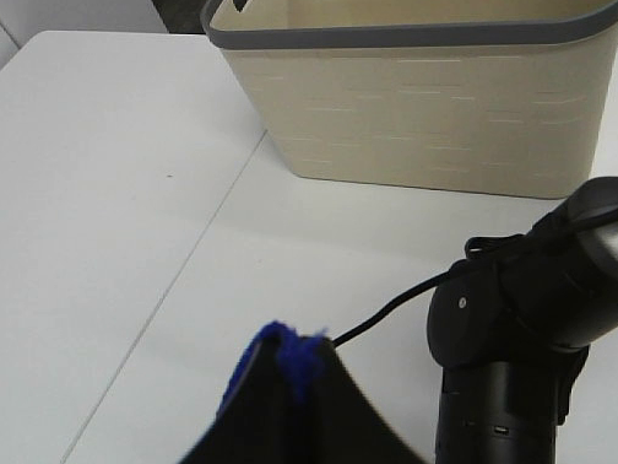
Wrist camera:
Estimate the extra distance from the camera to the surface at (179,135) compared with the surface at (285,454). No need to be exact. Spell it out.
Seventy-three centimetres.
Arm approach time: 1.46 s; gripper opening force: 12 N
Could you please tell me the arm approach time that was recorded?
1.46 s
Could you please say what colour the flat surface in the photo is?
White or very pale grey
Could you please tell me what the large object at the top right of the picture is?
It is an open storage bin with a thick rim.
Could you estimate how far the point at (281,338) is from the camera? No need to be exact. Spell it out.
Twelve centimetres.
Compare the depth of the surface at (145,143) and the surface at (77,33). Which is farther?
The surface at (77,33).
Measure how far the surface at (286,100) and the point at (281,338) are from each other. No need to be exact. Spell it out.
Forty-nine centimetres.
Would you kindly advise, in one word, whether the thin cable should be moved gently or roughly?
Gently
